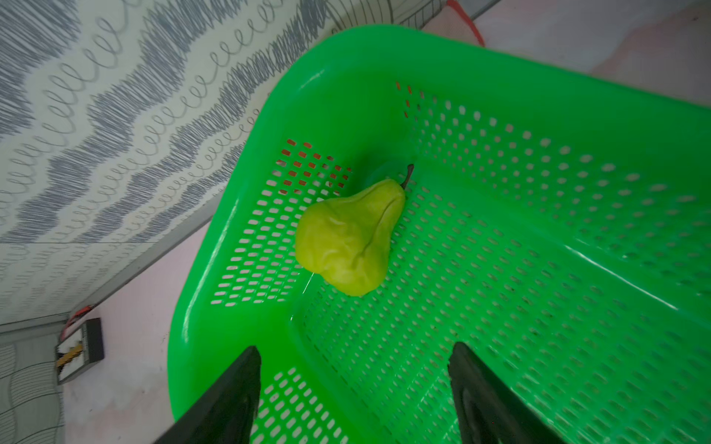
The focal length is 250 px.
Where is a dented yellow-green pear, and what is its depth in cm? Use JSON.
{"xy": [350, 238], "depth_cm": 16.0}
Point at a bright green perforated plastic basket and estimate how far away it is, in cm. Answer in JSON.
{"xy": [539, 77], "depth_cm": 9.0}
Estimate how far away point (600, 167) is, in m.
0.098
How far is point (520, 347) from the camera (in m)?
0.162
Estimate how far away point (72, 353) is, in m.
0.439
